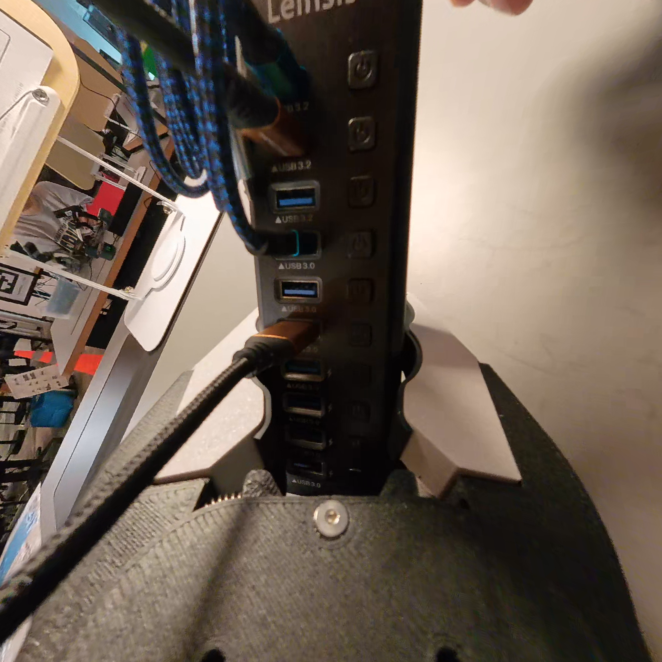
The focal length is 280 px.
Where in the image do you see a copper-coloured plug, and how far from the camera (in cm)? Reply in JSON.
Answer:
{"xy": [293, 333], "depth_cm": 8.4}

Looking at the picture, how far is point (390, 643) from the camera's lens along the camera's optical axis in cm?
3.8

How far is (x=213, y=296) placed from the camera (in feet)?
0.95

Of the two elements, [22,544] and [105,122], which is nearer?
[22,544]

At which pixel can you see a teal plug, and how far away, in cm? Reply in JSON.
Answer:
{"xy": [279, 75], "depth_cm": 6.7}

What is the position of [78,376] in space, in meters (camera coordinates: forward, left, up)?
(3.546, 3.224, -0.579)

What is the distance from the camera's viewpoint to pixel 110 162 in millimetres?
1400

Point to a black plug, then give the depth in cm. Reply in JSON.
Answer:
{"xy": [290, 245], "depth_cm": 8.6}

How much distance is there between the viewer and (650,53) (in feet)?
0.40

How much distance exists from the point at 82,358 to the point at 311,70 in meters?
3.67

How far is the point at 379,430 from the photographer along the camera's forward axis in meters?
0.10

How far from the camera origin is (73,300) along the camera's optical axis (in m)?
1.51

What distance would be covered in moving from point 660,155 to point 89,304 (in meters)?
1.76

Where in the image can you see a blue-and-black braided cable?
(229, 200)

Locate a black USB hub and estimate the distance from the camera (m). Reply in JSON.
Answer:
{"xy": [379, 222], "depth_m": 0.078}

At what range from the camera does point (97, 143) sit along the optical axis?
4.419ft

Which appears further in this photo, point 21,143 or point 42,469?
point 42,469

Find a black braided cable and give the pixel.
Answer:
(143, 462)

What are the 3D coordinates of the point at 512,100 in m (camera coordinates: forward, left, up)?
(0.154, -0.101, 0.127)

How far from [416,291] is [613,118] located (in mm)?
110

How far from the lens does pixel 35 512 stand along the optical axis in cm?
42.1

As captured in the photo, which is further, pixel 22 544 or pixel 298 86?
pixel 22 544
